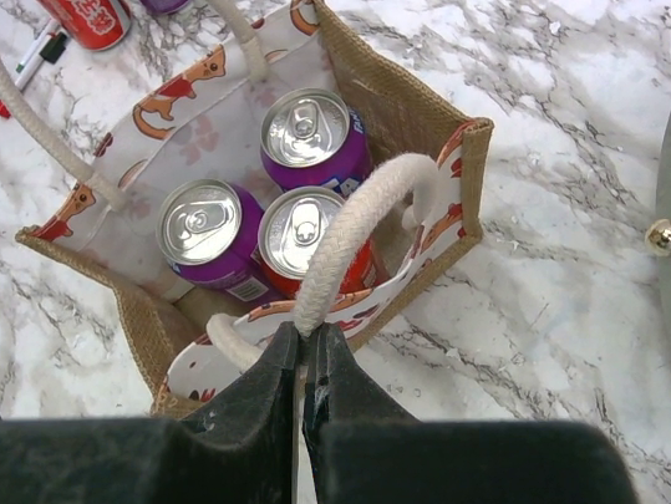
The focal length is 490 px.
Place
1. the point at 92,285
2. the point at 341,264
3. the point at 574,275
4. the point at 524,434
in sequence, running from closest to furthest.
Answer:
the point at 524,434
the point at 341,264
the point at 574,275
the point at 92,285

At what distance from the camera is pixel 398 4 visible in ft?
1.474

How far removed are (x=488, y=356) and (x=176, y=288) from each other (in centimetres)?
23.2

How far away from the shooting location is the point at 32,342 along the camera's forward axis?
41.2 centimetres

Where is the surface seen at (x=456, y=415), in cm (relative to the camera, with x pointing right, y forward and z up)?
(8.1, 32.5, -11.0)

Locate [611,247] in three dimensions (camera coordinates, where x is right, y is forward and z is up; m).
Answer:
(0.192, 0.341, 0.003)

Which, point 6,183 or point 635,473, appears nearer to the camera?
point 635,473

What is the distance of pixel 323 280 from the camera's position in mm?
131

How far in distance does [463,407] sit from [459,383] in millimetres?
16

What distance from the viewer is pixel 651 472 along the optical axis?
0.956 feet

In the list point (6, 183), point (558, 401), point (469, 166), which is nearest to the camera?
point (469, 166)

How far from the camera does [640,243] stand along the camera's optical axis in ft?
1.107

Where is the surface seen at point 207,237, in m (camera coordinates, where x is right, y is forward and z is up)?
(-0.072, 0.277, 0.008)

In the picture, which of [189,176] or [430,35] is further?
[430,35]

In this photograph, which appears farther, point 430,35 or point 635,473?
point 430,35

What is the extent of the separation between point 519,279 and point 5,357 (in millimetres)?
427

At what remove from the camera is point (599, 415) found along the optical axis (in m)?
0.308

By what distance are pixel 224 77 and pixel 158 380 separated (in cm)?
17.2

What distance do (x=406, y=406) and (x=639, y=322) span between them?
0.537ft

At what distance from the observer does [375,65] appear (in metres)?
0.257

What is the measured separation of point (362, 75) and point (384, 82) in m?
0.016

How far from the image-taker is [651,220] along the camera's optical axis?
0.341m

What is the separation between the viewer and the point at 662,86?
372 mm
